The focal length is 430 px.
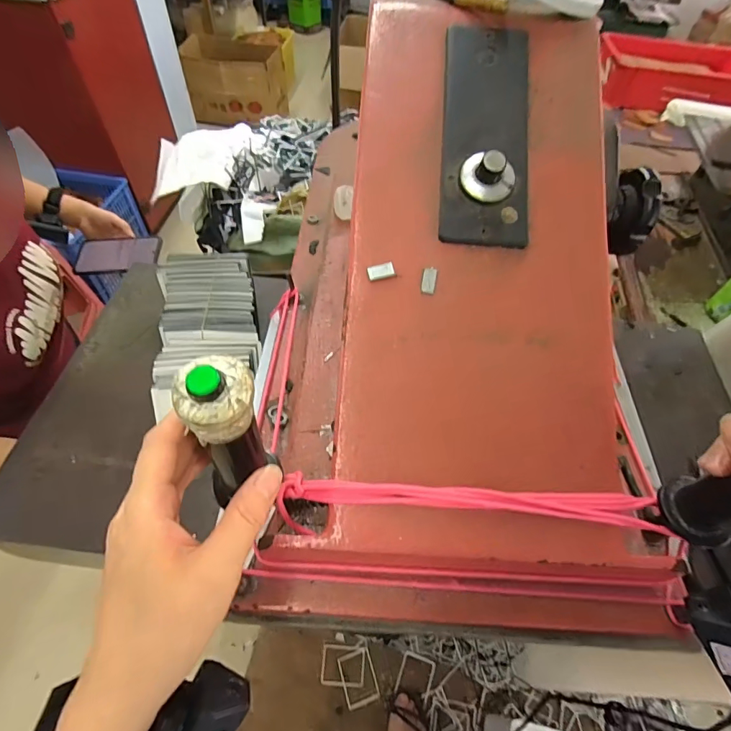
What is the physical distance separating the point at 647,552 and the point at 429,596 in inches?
7.14

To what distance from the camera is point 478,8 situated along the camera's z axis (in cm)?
37.1

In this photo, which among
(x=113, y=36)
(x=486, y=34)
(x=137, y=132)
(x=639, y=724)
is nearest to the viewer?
(x=486, y=34)

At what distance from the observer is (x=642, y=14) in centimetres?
202.5

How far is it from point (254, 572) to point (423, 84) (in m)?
0.415

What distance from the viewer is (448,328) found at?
1.070 feet

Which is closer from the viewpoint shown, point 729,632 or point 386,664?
point 729,632

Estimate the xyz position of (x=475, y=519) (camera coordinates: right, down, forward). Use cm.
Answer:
(8.0, 11.2, 31.4)

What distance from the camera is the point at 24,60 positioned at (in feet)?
4.971

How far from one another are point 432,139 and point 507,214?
0.089 m

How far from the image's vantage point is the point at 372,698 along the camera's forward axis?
3.525 ft

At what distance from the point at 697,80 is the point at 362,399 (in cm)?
174.4

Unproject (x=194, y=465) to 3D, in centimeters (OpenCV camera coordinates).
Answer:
(-10.8, 6.3, 27.4)

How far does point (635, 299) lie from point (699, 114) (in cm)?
63.7

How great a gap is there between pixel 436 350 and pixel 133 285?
1.764 feet

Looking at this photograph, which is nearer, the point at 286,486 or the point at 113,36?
the point at 286,486

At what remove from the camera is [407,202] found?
343 millimetres

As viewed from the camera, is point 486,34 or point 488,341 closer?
point 488,341

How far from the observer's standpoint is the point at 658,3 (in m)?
1.954

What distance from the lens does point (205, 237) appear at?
127.2cm

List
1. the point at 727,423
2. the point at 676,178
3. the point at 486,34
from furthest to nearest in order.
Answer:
the point at 676,178
the point at 486,34
the point at 727,423

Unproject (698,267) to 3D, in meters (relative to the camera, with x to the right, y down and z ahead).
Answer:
(0.896, -0.264, 1.164)

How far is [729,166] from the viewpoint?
1.105 meters
